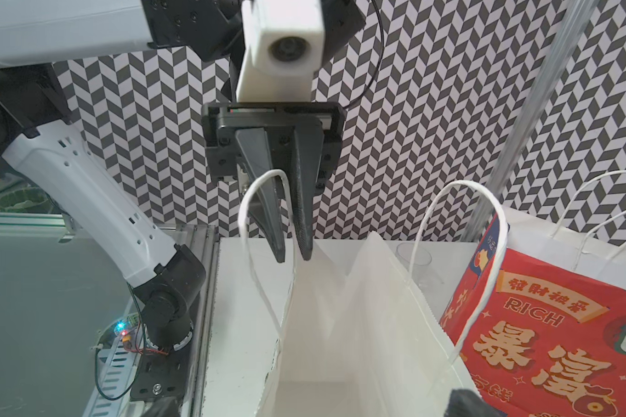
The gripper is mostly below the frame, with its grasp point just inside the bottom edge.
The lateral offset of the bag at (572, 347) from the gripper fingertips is thirty-one centimetres to the right.
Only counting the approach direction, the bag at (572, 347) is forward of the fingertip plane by twenty centimetres.
